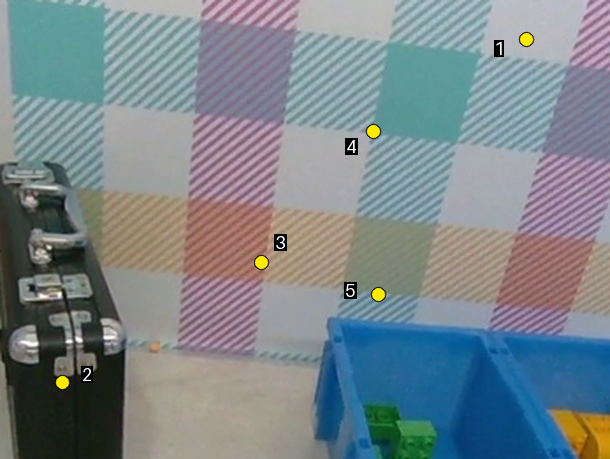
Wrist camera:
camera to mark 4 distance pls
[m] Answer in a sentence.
The camera is 0.70 m from mark 4.
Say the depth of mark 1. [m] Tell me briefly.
Close to 0.68 m.
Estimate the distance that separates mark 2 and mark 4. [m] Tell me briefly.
About 0.42 m, straight-line.
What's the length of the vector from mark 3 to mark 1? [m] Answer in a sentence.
It comes to 0.34 m.
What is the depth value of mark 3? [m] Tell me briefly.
Estimated at 0.75 m.
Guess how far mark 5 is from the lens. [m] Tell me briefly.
0.77 m.
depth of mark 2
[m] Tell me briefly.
Close to 0.37 m.
